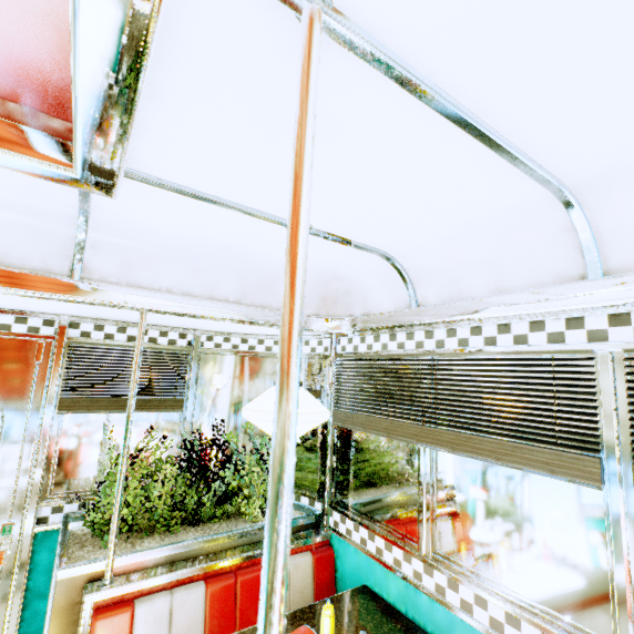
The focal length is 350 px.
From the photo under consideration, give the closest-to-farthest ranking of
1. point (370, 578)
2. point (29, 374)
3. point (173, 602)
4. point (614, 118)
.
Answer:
point (614, 118) → point (173, 602) → point (370, 578) → point (29, 374)

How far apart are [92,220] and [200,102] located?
1.20 meters

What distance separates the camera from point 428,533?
83.3 inches

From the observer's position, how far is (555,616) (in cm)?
154

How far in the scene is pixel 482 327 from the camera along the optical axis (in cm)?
198

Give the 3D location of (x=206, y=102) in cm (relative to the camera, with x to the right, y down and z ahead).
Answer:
(-32, -63, 105)

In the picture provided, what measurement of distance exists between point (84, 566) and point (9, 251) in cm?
180

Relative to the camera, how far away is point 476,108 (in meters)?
1.00

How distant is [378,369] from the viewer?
261cm

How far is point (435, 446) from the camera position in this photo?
2.11 metres

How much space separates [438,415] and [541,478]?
1.96 ft

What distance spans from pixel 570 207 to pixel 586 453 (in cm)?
107

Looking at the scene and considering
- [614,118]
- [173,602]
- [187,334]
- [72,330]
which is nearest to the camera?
[614,118]

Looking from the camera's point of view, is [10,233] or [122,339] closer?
[10,233]

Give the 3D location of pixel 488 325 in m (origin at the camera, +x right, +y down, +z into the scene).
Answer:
(0.96, 0.05, 1.96)

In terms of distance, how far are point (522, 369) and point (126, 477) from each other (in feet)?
8.43

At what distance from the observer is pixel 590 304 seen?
4.79 feet

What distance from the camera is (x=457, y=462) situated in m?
2.05

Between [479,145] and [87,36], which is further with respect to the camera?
[479,145]

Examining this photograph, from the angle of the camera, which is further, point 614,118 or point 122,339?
point 122,339

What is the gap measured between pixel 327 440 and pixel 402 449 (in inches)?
30.8

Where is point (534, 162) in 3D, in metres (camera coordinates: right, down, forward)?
(0.76, -0.54, 1.21)

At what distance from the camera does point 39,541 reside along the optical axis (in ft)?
8.82
